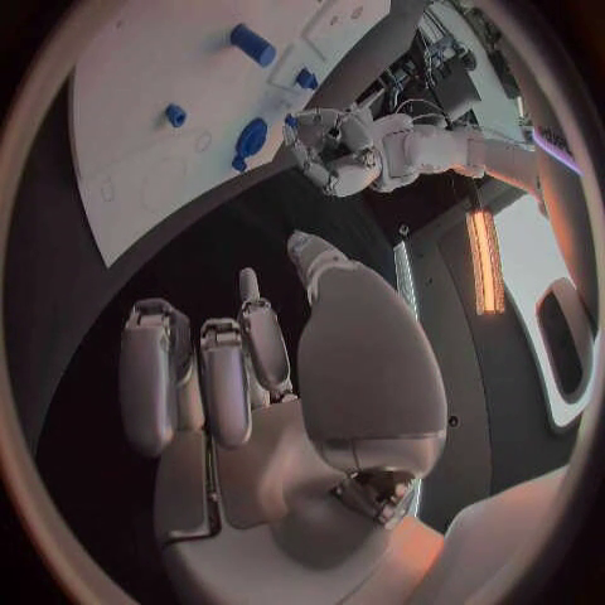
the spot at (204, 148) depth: 16 cm
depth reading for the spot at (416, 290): 200 cm
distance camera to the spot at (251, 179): 39 cm
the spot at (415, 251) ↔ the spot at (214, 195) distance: 290 cm
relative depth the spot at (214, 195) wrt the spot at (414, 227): -213 cm
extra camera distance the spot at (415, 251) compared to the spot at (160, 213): 213 cm
